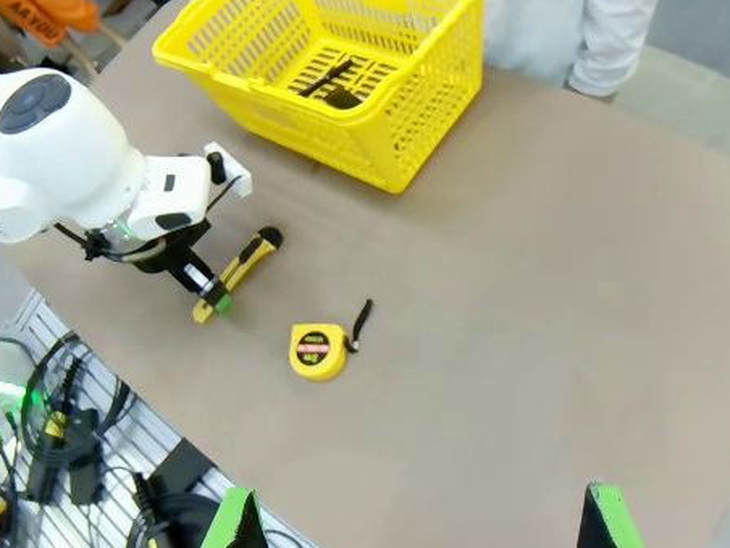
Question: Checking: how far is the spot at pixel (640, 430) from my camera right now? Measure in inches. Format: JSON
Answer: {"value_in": 19.4}

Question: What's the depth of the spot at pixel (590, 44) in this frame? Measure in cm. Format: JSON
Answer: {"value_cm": 80.2}

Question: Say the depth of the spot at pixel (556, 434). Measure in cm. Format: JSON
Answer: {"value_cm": 51.8}

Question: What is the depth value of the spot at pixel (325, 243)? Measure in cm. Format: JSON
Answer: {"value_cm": 68.6}

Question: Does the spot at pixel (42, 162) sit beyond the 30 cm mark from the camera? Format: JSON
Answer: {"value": true}

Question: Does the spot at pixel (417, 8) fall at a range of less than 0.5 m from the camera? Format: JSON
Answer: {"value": false}

